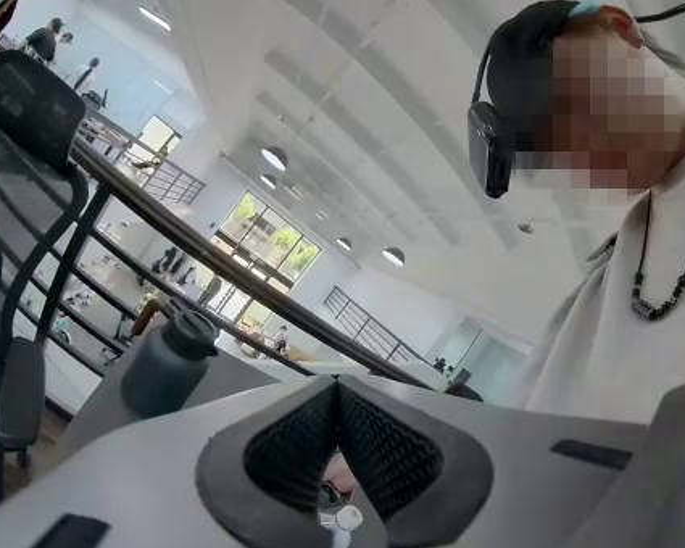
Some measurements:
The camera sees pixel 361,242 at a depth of 294in.
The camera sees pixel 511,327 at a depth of 136in.
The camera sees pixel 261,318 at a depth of 279in.
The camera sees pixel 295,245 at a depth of 281in.
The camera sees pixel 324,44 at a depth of 95in.
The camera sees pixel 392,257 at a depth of 185in.
